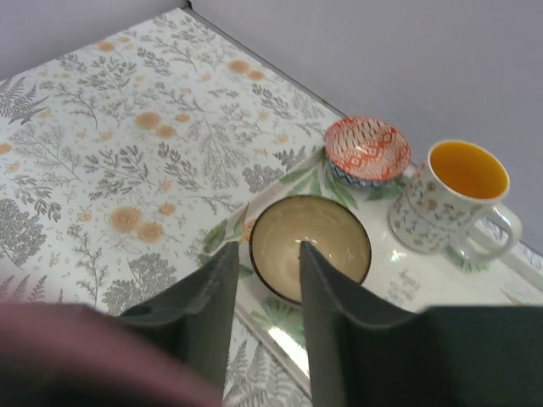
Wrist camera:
Would an arrow drawn from the gripper pointing toward the mug aim to the left or right?
A) right B) left
Answer: A
If this photo were printed and then turned round through a full circle, which side would the tray at (413, 280) be on, right or left?
A) left B) right
Answer: B
After the wrist spins the camera 360 degrees about its viewing axis, where does the mug appear, left or right?
A) right B) left
Answer: A
